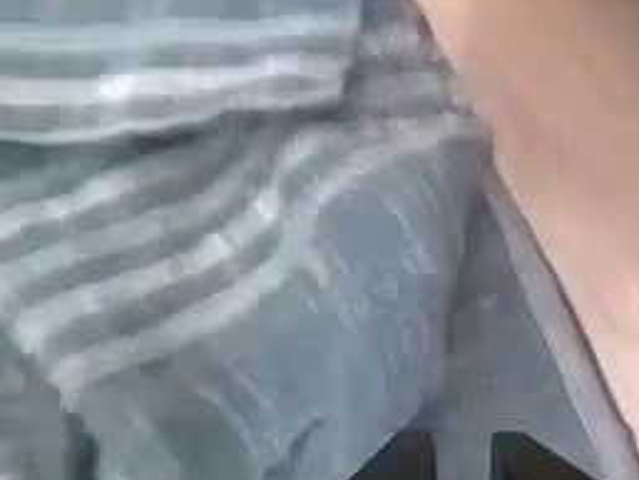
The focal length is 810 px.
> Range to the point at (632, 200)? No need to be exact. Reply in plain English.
Seen from the camera, the point at (632, 200) lies at a depth of 22 cm.
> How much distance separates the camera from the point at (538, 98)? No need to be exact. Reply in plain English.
Seen from the camera, the point at (538, 98) lies at a depth of 24 cm.
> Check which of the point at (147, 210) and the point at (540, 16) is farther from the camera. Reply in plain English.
Between the point at (147, 210) and the point at (540, 16), the more distant from the lens is the point at (540, 16).
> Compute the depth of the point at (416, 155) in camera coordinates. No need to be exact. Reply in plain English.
The depth of the point at (416, 155) is 21 cm.
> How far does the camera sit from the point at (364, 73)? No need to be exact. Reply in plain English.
The range from the camera to the point at (364, 73) is 23 cm.
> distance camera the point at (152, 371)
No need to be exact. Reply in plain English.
The camera is separated from the point at (152, 371) by 19 cm.
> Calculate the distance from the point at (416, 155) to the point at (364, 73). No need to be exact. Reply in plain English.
distance from the point at (416, 155) to the point at (364, 73) is roughly 3 cm
